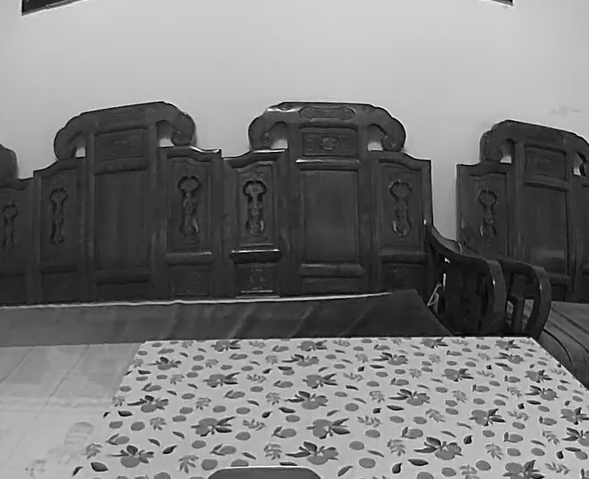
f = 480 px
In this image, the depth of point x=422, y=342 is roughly 3.0 feet.
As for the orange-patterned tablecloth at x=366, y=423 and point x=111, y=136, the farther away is point x=111, y=136.
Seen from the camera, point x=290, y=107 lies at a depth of 5.2 feet.
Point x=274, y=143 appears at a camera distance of 5.3 feet.
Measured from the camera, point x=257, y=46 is 5.1 feet away.
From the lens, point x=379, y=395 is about 2.3 feet away.
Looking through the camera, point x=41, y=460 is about 1.8 feet away.
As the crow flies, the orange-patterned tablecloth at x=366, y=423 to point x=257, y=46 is 4.4 feet.
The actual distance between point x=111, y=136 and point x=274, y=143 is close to 1.9 feet.
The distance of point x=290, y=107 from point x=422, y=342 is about 3.2 feet.
